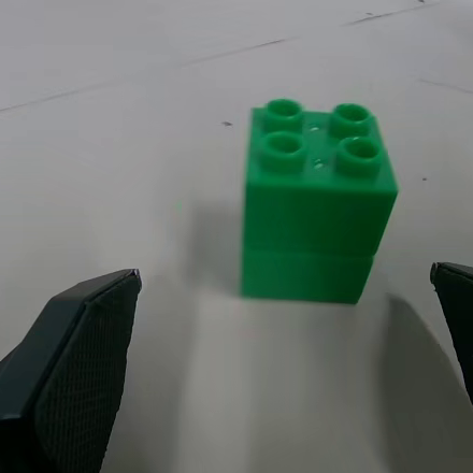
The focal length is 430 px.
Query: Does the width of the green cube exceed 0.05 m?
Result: no
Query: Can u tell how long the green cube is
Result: 0.050 m
